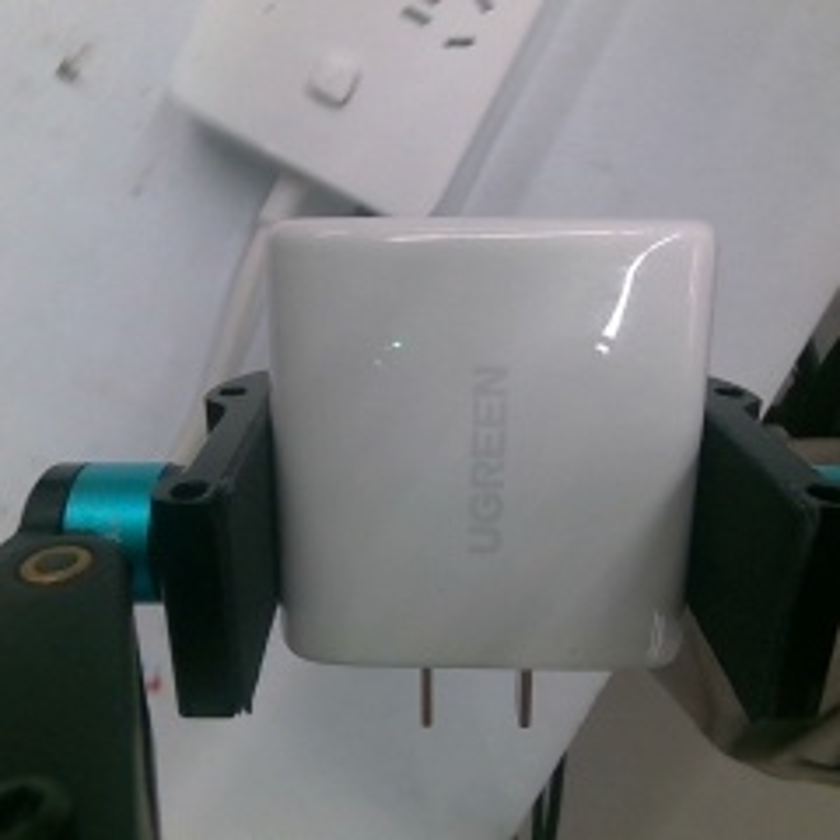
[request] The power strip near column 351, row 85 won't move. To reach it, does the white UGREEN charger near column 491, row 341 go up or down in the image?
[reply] Up.
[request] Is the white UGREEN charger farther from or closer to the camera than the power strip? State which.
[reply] Closer.
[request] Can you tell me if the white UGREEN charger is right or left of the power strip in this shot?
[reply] Right.
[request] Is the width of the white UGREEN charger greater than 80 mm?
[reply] Nope.
